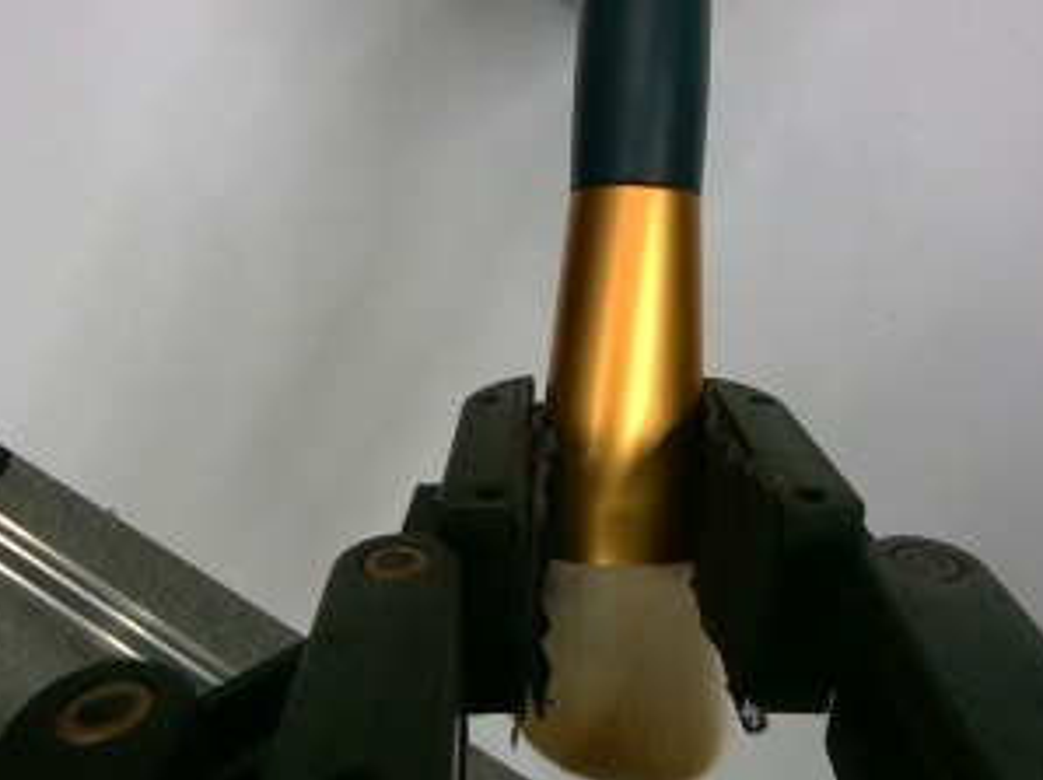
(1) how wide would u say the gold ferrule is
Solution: 20 mm.
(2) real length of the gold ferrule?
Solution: 48 mm.
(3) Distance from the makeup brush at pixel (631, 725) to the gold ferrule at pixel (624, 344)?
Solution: 48 mm.
